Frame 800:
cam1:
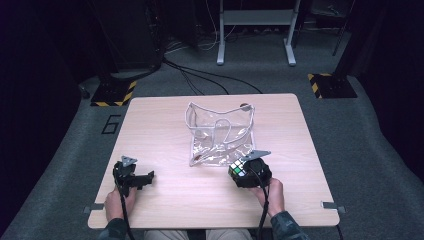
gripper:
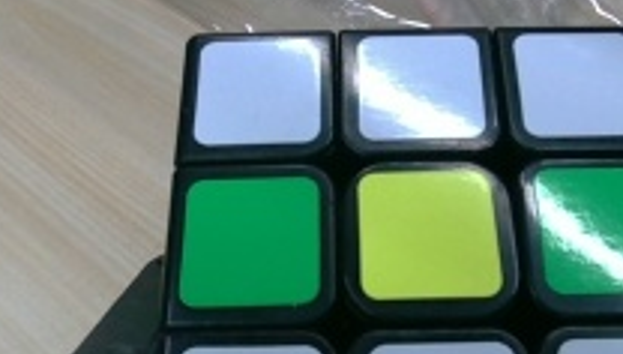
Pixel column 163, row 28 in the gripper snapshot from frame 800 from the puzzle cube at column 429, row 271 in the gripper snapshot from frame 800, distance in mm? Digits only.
181
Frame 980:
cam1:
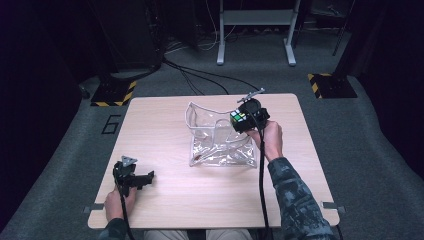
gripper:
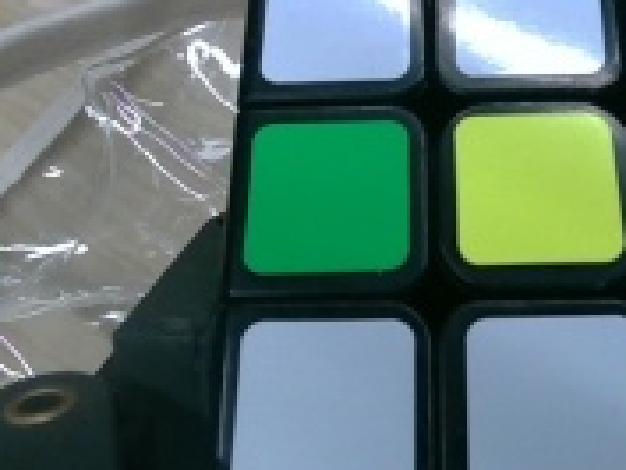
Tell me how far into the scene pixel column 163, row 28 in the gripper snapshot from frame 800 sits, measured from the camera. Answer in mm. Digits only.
232
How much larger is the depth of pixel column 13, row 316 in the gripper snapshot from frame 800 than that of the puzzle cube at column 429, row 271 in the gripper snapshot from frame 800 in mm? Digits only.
109
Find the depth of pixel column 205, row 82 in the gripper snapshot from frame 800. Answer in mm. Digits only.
89
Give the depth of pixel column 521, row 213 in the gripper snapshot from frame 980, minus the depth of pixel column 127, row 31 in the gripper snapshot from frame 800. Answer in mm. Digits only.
-160
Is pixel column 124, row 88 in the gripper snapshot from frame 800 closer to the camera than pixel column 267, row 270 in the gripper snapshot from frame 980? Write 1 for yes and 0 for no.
0
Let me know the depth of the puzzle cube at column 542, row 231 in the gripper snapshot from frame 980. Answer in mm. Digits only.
72
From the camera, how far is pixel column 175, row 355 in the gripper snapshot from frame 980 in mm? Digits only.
73
